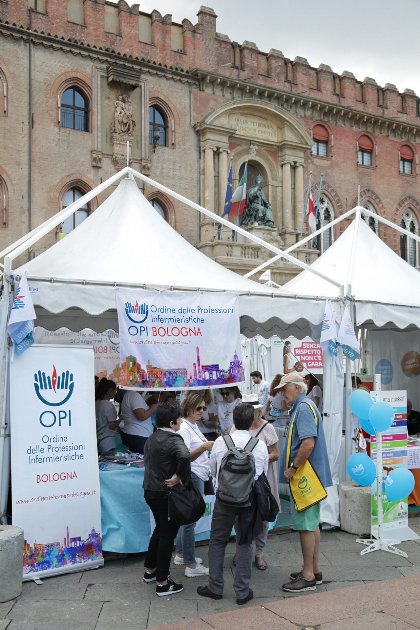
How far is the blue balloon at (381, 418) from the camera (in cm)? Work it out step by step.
Edges: (381, 401), (381, 431)
Physical size ≈ 32.9 cm
Apparent size = 431 - 401 = 30 px
Focal length ≈ 570 px
Depth = focal length · physical size / apparent size = 570 · 32.9 / 30 = 625.1 cm
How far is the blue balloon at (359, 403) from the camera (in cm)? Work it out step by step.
Edges: (361, 389), (361, 418)
Physical size ≈ 31.8 cm
Apparent size = 418 - 389 = 29 px
Depth = focal length · physical size / apparent size = 570 · 31.8 / 29 = 625.0 cm
